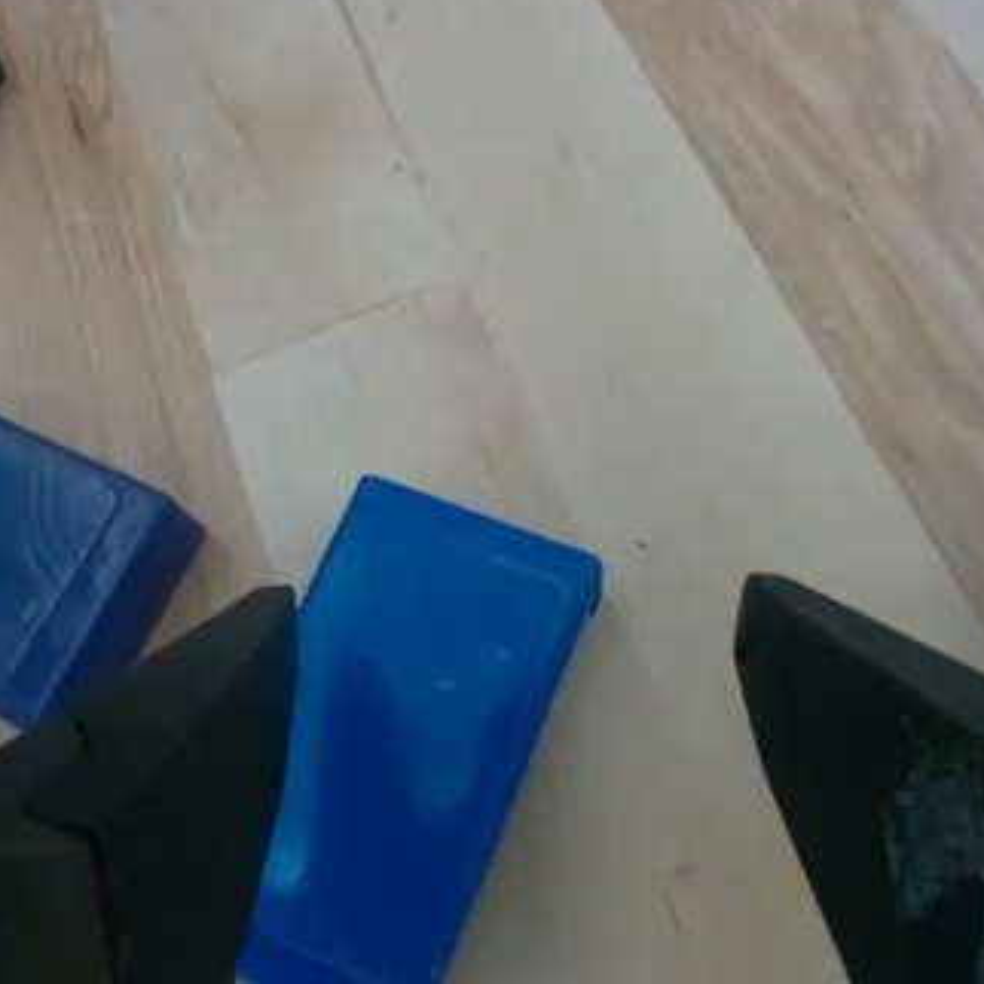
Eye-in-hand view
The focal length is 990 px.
Query: How far away from the fingertips is the blue block near (407, 725) (cm)?
Result: 2.1 centimeters
